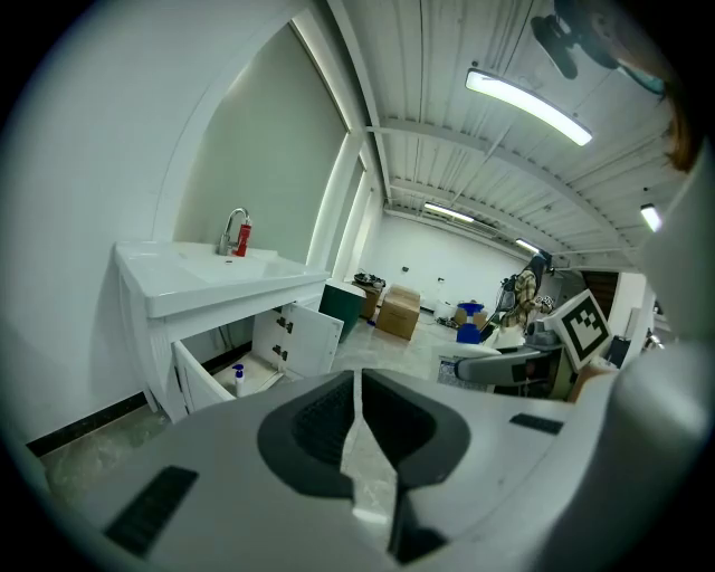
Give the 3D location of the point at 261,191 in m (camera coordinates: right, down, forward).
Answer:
(-0.706, -0.704, 1.054)

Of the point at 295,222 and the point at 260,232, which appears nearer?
the point at 260,232

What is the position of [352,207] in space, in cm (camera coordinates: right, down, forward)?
(-9.5, -146.0, 292.7)

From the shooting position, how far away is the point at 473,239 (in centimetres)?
432.4

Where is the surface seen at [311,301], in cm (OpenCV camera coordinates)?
(-28.6, 8.9, 101.3)

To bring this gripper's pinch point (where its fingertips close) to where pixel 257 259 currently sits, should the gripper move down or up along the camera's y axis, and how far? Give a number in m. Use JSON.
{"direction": "up", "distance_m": 0.218}

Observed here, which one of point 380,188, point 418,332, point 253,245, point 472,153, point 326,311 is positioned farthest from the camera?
point 380,188

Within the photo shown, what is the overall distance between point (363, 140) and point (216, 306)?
2.628 m

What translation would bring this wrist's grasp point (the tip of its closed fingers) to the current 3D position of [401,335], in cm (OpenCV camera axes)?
(67.1, 70.8, 239.6)

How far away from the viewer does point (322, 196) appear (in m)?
1.871

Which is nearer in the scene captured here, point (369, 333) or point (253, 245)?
point (253, 245)

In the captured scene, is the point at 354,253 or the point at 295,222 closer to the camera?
the point at 295,222

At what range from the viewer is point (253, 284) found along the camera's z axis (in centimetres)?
49.3

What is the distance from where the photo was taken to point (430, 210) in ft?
13.951

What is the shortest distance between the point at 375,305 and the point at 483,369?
2839mm

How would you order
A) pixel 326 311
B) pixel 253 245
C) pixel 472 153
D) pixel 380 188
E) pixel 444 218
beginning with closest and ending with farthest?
pixel 253 245, pixel 326 311, pixel 472 153, pixel 380 188, pixel 444 218

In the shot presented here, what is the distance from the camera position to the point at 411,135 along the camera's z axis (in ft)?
5.747

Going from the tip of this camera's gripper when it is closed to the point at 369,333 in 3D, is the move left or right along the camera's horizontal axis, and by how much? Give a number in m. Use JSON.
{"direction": "right", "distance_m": 0.158}

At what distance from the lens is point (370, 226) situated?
390.7cm

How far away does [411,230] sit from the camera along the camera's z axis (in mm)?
4711

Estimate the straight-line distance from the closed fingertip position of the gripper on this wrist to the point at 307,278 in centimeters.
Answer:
80.7

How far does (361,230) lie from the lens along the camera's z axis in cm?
381.1

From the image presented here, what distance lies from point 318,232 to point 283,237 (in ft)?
2.083

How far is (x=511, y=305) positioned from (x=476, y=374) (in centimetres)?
173.1

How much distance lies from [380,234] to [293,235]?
3613 millimetres

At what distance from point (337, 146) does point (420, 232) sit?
361.7 centimetres

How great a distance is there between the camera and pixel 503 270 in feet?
13.689
